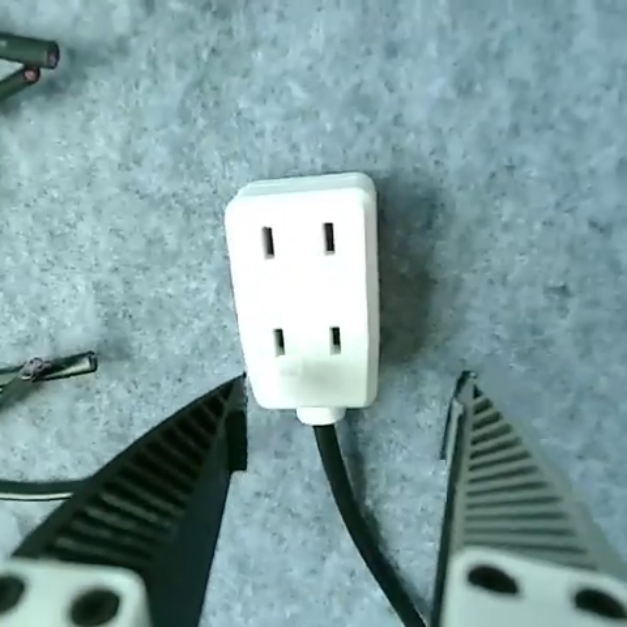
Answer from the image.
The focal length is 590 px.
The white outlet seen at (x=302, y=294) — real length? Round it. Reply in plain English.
The overall length of the white outlet seen at (x=302, y=294) works out to 2 inches.
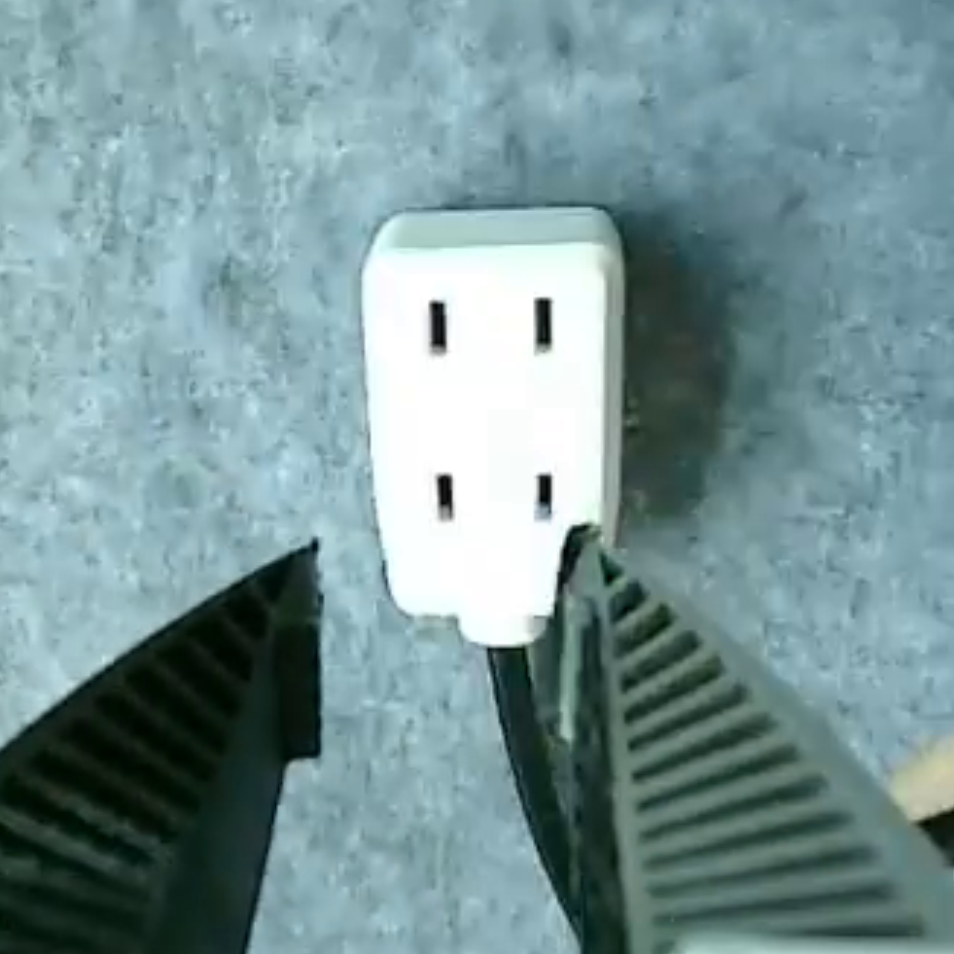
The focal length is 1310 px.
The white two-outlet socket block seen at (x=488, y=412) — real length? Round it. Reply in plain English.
The overall length of the white two-outlet socket block seen at (x=488, y=412) works out to 2 inches.
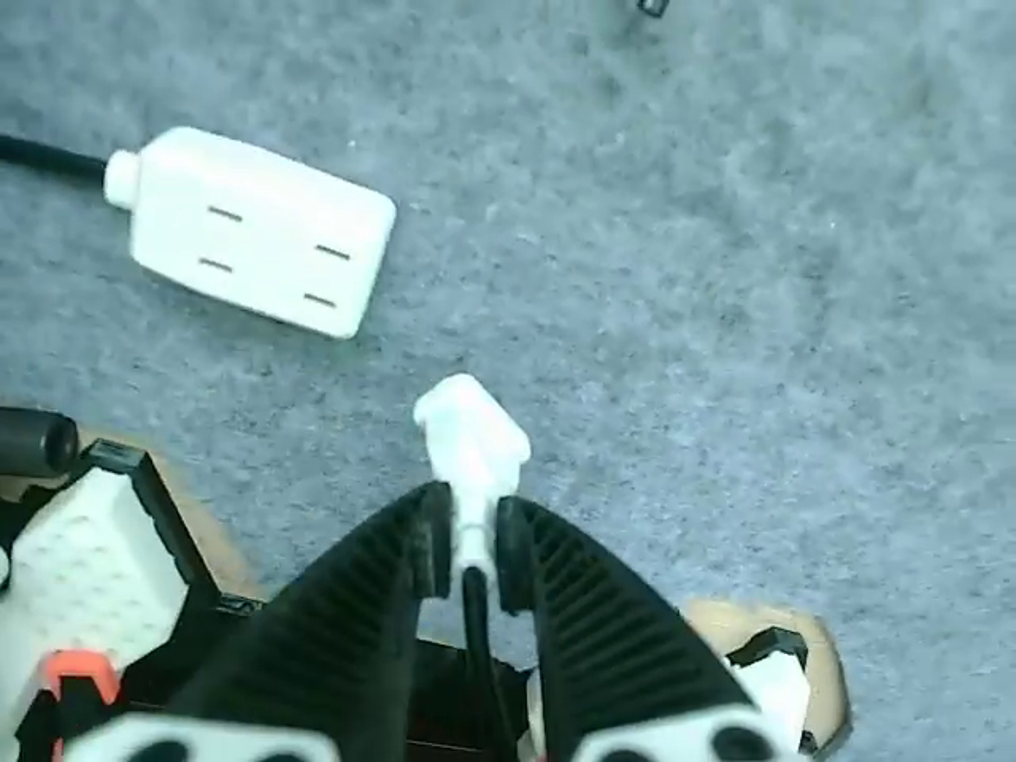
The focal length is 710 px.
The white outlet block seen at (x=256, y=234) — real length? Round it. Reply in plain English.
The overall length of the white outlet block seen at (x=256, y=234) works out to 2 inches.
